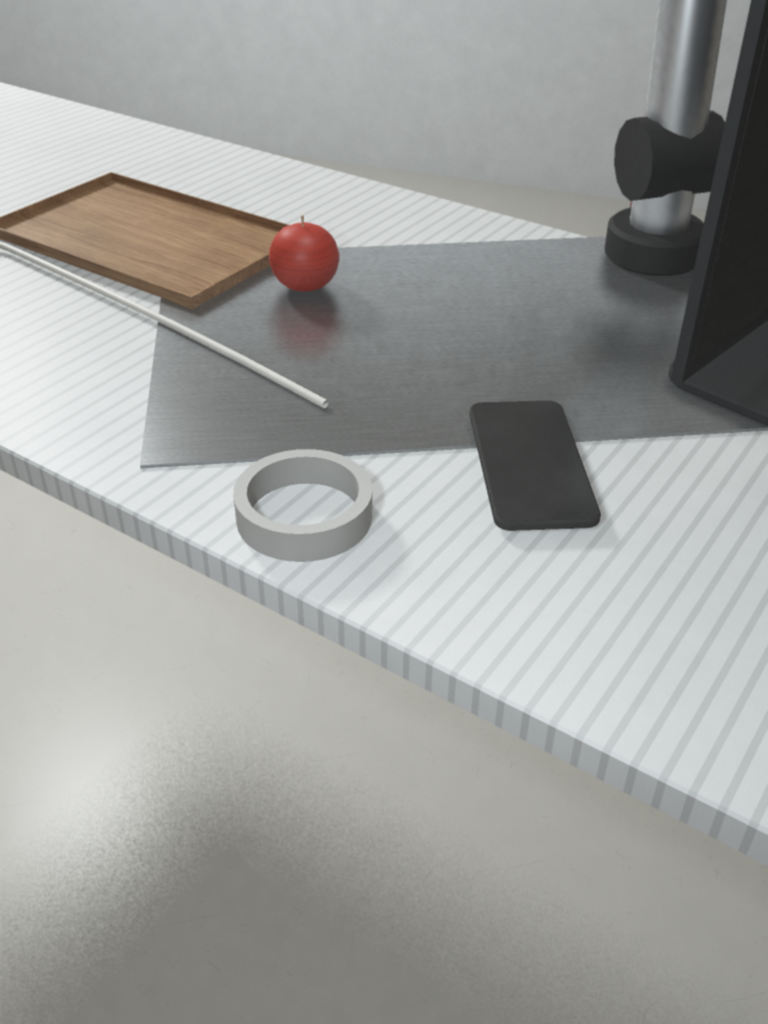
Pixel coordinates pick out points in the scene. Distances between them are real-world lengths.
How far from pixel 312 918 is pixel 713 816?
3.505 feet

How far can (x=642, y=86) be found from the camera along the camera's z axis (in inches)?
131.48

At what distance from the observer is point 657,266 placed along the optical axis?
98.3 centimetres

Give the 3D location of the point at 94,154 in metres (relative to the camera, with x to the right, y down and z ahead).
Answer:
(-0.357, -0.441, 1.254)

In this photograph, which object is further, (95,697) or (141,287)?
(95,697)

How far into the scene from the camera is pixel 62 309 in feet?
3.077

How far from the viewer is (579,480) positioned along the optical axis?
0.719 metres

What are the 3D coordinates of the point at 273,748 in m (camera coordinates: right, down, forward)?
(-0.185, 0.396, 1.702)

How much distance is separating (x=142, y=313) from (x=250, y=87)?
3200 millimetres

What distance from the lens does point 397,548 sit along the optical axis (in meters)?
0.678

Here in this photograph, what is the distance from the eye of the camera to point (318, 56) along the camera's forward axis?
142.97 inches

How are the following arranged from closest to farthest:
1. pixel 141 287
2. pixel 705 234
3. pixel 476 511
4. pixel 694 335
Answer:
pixel 705 234, pixel 694 335, pixel 476 511, pixel 141 287

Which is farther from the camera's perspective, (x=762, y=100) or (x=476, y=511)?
(x=476, y=511)

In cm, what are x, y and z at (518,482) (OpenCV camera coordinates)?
(9.5, -2.1, 71.7)

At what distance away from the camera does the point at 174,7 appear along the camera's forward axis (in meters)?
3.697

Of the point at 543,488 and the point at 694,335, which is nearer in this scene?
the point at 694,335

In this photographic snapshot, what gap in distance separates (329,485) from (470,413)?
0.135 meters

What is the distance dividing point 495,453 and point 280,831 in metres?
1.022

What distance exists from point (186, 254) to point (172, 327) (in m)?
0.152

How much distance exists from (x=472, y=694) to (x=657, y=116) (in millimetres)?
610

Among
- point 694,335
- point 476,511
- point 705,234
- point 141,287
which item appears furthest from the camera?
point 141,287

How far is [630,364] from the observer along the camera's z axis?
86.1cm

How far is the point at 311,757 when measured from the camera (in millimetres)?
1688
